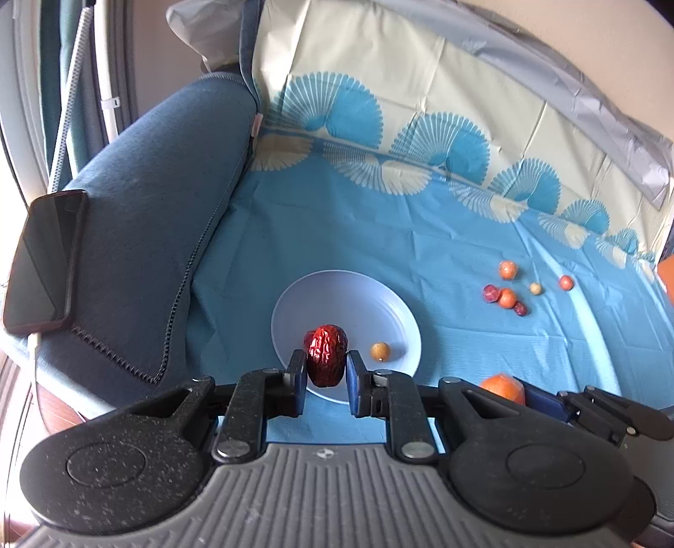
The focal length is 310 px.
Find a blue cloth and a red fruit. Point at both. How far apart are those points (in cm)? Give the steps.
Blue cloth: at (293, 221), depth: about 52.9 cm
Red fruit: at (326, 360), depth: about 13.6 cm
Offset across the image: about 14.9 cm
Depth offset = 52.9 - 13.6 = 39.3 cm
Total distance = sqrt(offset across the image^2 + depth offset^2) = sqrt(14.9^2 + 39.3^2) = 42.0 cm
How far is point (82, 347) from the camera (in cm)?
18.7
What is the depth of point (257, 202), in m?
0.543
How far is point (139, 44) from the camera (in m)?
0.610
